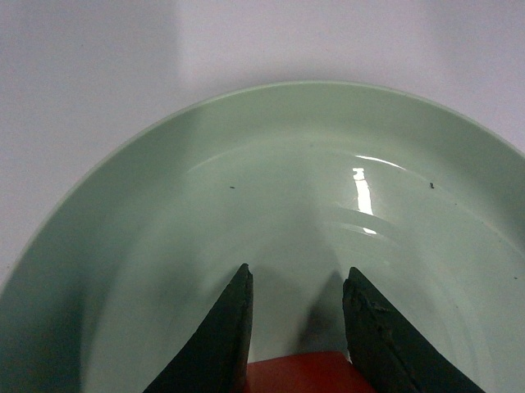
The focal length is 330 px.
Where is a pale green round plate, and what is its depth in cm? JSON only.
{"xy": [271, 188], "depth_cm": 10.8}
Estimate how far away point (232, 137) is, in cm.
10.7
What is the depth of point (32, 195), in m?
0.104
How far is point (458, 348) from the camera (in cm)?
10.4
